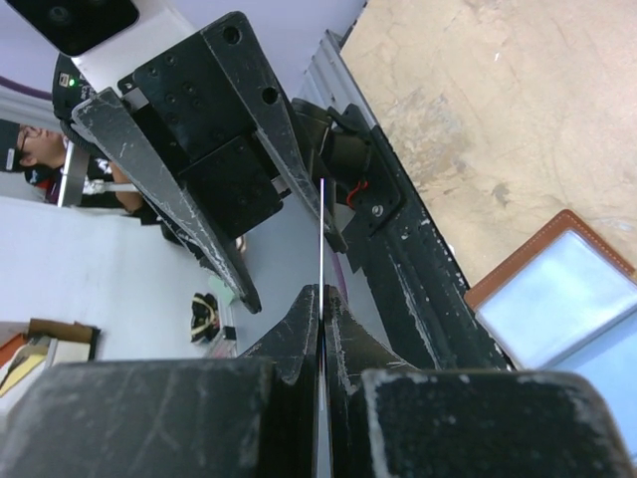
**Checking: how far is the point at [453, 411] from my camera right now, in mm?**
31

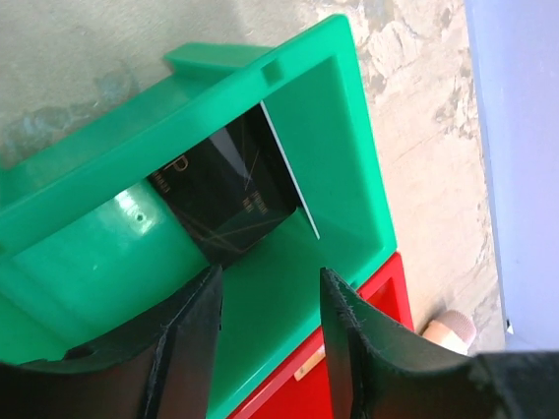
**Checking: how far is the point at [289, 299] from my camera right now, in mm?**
190

